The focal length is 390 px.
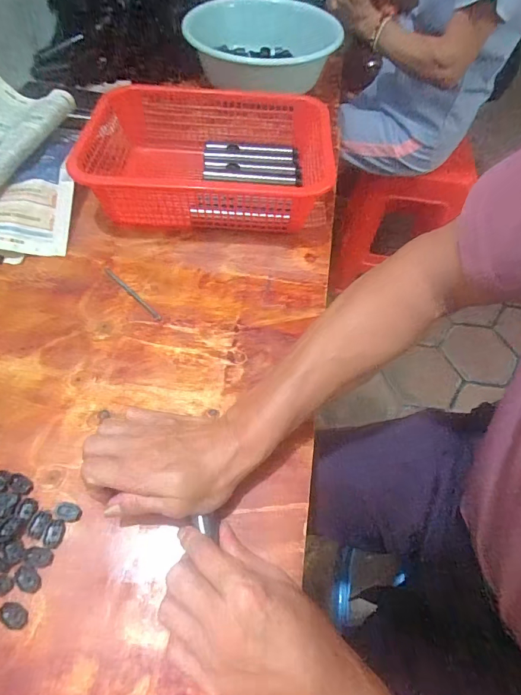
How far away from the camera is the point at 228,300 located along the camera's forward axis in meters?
0.489

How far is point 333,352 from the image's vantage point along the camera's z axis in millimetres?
334

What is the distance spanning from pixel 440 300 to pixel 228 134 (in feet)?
1.595

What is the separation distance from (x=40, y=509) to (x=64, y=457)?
4.8 cm

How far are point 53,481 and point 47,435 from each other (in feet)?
0.154

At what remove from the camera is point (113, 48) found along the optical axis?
0.804 meters

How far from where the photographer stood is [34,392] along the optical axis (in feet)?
1.331

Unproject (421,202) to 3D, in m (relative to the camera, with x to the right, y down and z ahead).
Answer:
(0.455, -0.411, 1.101)

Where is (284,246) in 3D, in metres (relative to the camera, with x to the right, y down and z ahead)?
(0.034, -0.142, 0.547)

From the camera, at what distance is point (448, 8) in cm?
72.5

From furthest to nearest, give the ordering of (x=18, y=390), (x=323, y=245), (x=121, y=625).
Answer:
(x=323, y=245) → (x=18, y=390) → (x=121, y=625)

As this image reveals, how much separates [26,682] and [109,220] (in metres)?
0.497

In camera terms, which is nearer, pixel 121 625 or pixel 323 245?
pixel 121 625

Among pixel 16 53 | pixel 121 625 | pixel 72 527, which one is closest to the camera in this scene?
pixel 121 625

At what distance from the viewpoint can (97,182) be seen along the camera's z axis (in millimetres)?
468

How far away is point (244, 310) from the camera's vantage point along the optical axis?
1.584ft

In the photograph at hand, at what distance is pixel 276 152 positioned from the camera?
624mm

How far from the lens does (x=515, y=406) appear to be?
0.275 meters

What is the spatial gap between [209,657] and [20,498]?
0.704 feet

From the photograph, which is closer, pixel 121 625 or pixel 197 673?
pixel 197 673

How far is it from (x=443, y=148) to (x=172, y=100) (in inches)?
27.51

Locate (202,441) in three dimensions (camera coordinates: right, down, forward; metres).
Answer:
(-0.050, 0.080, 0.330)

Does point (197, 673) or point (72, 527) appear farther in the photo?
point (72, 527)
